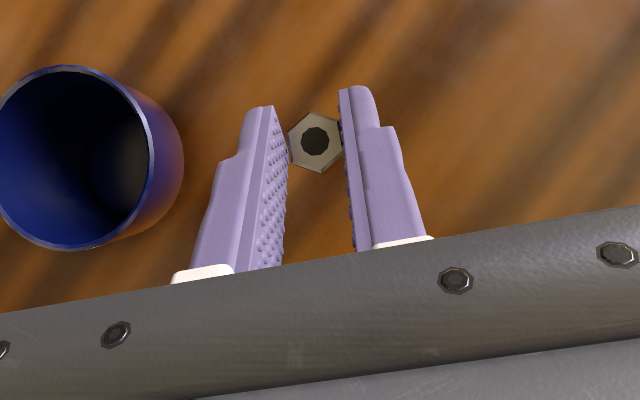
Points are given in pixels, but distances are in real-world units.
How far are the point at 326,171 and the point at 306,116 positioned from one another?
0.066 ft

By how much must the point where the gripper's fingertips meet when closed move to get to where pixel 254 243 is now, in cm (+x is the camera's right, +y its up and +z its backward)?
(-1.2, -3.6, 5.5)

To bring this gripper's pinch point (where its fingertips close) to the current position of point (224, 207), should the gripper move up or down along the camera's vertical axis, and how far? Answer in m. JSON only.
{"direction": "down", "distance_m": 0.028}

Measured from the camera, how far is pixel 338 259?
0.221 feet

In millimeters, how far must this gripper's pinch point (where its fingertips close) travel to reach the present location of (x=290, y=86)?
96

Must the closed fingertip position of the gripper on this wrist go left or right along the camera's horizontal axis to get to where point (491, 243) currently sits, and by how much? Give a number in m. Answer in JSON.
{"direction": "right", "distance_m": 0.027}

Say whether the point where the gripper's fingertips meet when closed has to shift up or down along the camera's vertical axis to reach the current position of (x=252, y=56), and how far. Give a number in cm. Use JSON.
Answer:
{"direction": "up", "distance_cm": 5.2}

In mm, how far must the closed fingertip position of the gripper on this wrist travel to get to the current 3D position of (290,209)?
97

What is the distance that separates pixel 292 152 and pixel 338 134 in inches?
0.66

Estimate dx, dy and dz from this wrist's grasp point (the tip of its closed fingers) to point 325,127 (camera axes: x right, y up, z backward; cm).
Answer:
(0.5, -0.2, 0.2)

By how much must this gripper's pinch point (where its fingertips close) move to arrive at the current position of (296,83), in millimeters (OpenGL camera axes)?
(-10, 37, -88)

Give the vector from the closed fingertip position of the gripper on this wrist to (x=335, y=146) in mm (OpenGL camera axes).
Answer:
(8, -9, 3)

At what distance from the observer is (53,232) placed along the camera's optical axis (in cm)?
21.1

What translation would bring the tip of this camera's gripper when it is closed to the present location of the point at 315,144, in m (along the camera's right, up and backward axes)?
(0.001, -0.008, 0.002)

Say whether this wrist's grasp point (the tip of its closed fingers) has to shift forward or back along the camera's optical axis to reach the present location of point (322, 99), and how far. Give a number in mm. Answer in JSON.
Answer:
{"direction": "forward", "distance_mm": 87}

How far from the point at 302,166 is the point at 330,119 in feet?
0.061

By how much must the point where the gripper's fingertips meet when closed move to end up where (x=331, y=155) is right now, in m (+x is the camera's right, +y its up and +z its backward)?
(0.007, -0.012, 0.002)

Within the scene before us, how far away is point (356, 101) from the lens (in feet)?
0.432

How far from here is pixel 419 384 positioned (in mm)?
49

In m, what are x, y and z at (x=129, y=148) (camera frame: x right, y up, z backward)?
(-0.108, 0.029, -0.248)
